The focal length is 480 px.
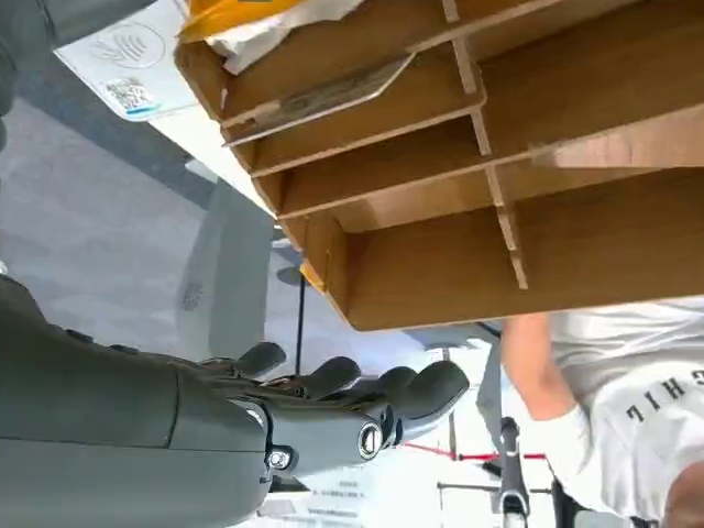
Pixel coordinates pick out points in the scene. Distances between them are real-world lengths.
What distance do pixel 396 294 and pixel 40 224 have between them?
2352mm

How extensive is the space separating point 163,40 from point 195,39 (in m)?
0.052

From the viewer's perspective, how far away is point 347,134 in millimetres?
190

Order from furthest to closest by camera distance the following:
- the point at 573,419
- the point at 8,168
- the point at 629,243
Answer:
the point at 8,168 > the point at 573,419 > the point at 629,243

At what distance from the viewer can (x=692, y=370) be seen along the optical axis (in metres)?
0.875

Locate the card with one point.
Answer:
(333, 92)

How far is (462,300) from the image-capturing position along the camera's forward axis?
0.804 feet

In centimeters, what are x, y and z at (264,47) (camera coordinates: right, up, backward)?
(-3.5, 8.7, -19.0)

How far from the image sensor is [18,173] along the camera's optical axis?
5.608ft

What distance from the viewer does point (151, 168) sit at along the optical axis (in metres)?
1.687

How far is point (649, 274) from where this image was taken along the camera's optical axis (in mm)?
214

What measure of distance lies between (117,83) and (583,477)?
0.994 metres

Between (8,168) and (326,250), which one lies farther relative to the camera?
(8,168)

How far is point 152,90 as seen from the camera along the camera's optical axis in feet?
0.809

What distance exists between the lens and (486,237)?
0.252m

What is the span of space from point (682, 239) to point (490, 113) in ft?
0.337

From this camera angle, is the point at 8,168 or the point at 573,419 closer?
the point at 573,419

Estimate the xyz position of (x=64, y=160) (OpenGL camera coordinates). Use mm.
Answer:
(-1034, 374, -1632)
